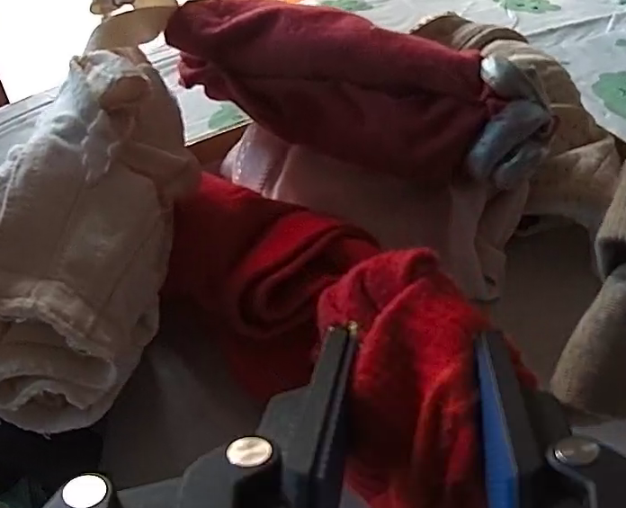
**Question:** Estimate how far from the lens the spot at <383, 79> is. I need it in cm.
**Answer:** I'd say 16.5 cm.

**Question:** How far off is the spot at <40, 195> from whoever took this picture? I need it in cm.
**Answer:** I'd estimate 13.9 cm.

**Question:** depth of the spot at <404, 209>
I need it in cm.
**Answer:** 19.1 cm from the camera.

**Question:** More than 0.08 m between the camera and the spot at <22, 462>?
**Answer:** yes

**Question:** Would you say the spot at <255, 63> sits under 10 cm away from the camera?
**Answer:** no

